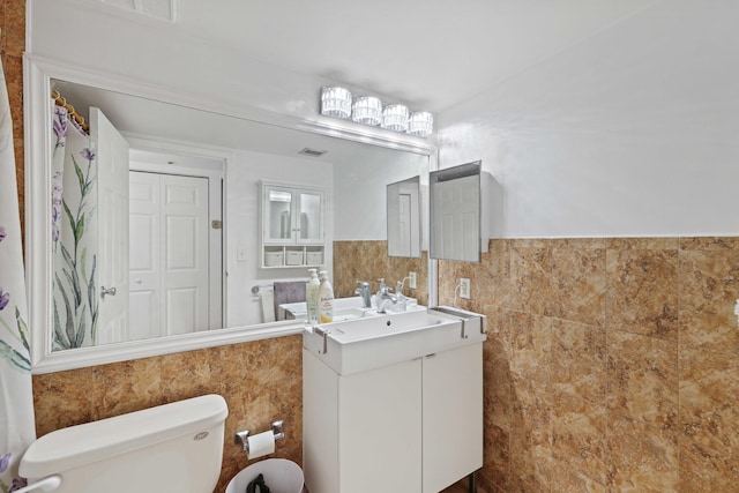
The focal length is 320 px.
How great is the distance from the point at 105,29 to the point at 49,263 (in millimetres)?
821

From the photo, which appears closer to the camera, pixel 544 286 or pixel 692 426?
pixel 692 426

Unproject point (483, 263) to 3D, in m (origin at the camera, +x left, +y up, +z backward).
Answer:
(-0.60, -0.09, -1.70)

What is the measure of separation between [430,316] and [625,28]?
1.48 metres

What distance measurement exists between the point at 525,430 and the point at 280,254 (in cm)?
142

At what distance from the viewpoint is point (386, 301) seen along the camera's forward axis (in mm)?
1799

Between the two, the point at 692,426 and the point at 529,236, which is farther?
the point at 529,236

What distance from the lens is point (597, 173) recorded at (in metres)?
1.26

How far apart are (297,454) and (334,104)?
5.47 feet

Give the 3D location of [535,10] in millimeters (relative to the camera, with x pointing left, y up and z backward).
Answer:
(-592, 842, -1140)

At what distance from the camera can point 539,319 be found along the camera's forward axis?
4.73ft

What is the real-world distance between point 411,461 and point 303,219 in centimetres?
119

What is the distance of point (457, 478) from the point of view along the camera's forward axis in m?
1.52

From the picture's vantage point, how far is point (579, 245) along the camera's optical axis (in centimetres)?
131

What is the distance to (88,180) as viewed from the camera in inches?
43.8

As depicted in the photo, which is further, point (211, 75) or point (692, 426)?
point (211, 75)

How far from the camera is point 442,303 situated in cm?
194

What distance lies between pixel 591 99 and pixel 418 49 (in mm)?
727

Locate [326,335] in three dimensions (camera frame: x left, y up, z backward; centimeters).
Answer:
(18, -37, -132)

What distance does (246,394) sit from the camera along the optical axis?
53.8 inches

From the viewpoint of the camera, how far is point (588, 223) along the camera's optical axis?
4.23ft
